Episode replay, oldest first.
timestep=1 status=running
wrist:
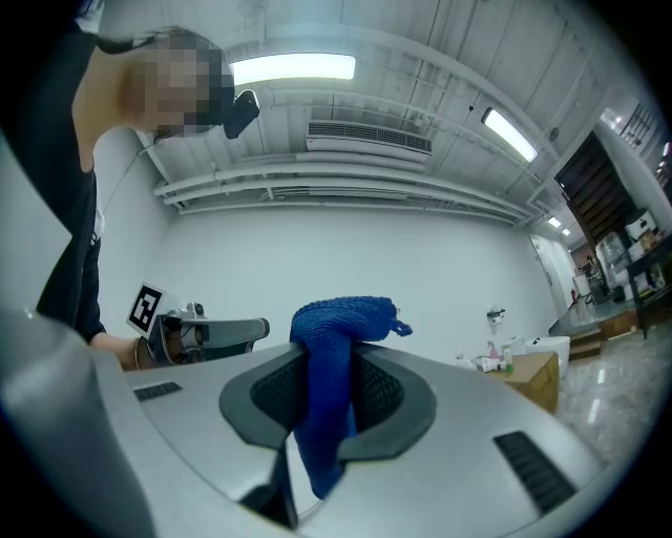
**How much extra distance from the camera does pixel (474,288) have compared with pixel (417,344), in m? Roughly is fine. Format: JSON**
{"result_m": 0.3}

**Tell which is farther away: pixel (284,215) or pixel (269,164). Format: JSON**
{"result": "pixel (284,215)"}

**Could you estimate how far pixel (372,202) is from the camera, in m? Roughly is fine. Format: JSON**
{"result_m": 1.8}

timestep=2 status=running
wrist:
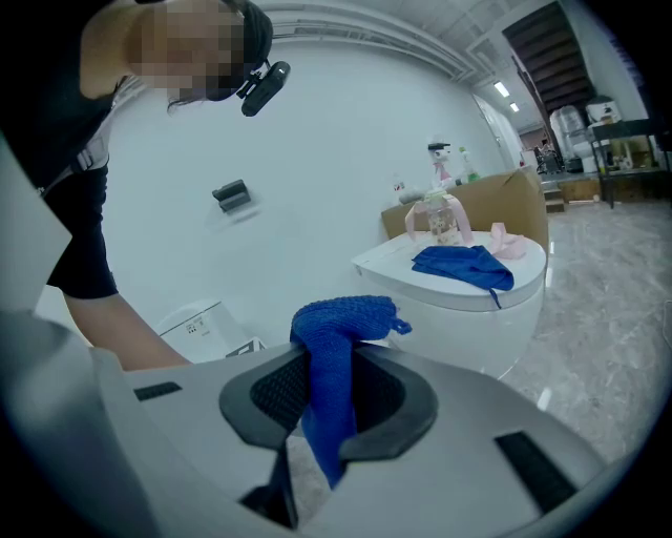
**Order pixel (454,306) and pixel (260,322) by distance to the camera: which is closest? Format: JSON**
{"result": "pixel (454,306)"}

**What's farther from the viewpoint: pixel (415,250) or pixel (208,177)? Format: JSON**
{"result": "pixel (208,177)"}

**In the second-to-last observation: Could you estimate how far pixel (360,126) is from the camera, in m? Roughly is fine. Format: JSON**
{"result_m": 1.2}

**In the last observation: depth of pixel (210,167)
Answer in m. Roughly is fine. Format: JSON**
{"result_m": 0.7}

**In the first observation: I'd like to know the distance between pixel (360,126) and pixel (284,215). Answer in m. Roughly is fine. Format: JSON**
{"result_m": 1.2}

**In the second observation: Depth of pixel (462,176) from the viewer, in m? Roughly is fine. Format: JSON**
{"result_m": 0.6}

